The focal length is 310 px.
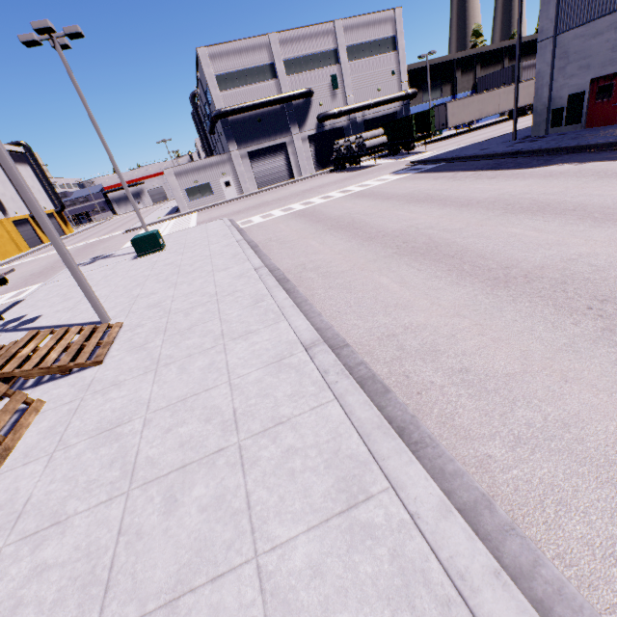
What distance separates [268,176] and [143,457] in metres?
40.6

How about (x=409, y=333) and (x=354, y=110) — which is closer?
(x=409, y=333)

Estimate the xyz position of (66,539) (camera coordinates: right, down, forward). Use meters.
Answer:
(-2.39, 2.27, 3.04)

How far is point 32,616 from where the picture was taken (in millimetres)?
2508

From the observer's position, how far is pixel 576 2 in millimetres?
15781

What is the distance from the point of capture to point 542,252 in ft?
21.0

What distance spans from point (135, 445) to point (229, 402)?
1.26 m

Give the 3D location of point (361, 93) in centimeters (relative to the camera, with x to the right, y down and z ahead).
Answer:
(667, -2737, 3919)

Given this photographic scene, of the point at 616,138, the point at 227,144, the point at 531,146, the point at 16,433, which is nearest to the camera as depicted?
the point at 16,433

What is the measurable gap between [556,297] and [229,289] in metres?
6.99

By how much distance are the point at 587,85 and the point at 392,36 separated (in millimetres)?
30752

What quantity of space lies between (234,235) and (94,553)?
1363 centimetres

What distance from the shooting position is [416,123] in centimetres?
3362

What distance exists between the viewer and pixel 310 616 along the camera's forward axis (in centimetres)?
209

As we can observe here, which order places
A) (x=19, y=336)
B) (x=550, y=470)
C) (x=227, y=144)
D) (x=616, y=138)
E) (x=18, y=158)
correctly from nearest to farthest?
(x=550, y=470), (x=19, y=336), (x=616, y=138), (x=227, y=144), (x=18, y=158)

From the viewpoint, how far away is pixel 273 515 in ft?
9.00

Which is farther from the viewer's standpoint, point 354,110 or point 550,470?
point 354,110

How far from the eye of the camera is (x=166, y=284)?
34.0 feet

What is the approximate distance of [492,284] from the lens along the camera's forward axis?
5750mm

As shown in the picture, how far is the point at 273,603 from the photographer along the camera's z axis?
2.20m

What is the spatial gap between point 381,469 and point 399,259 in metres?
6.00

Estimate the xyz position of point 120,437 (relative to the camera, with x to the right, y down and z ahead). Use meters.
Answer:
(-2.53, 1.74, 4.16)
